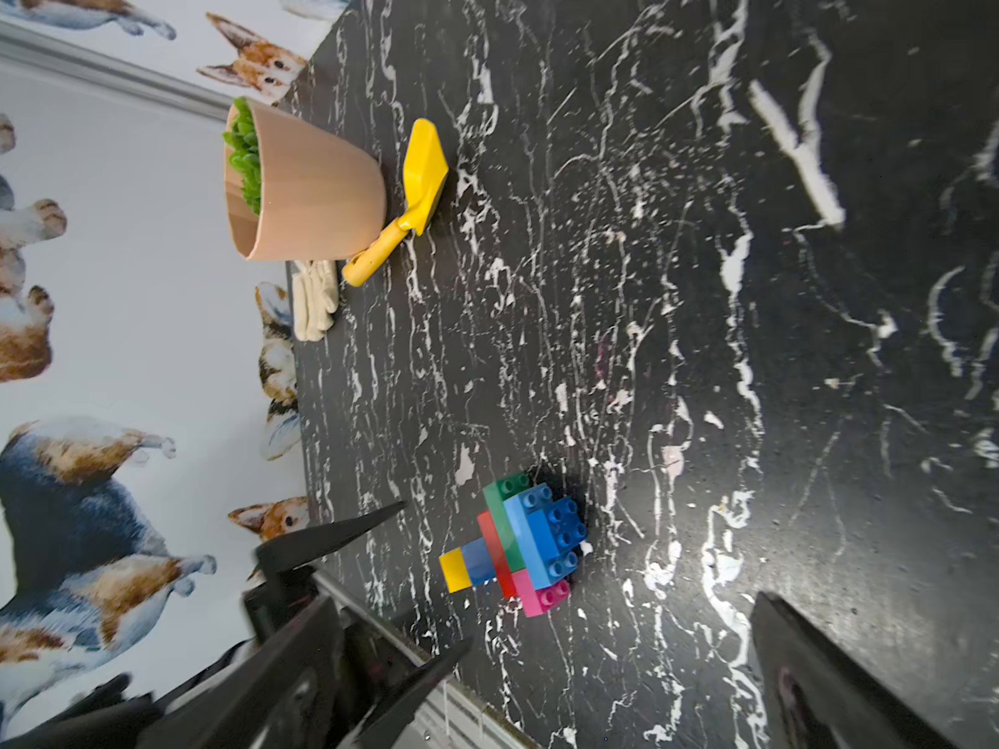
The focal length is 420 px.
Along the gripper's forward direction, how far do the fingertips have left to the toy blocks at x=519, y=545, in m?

0.158 m ahead.

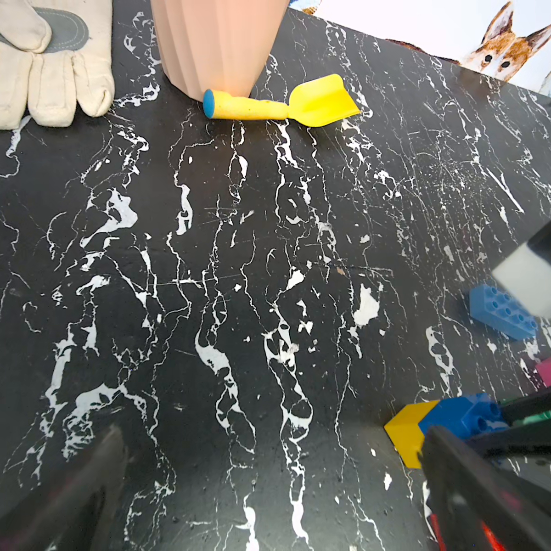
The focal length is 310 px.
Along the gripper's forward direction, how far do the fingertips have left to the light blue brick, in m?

0.199 m ahead.

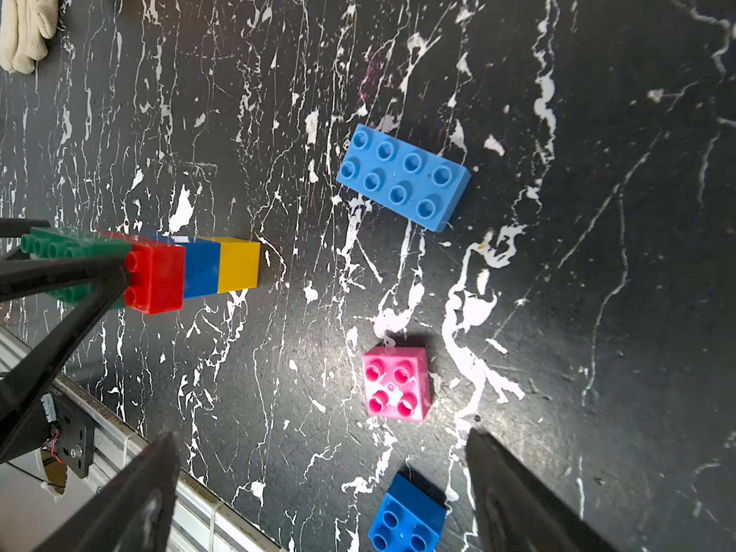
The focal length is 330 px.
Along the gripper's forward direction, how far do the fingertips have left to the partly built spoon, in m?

0.108 m ahead.

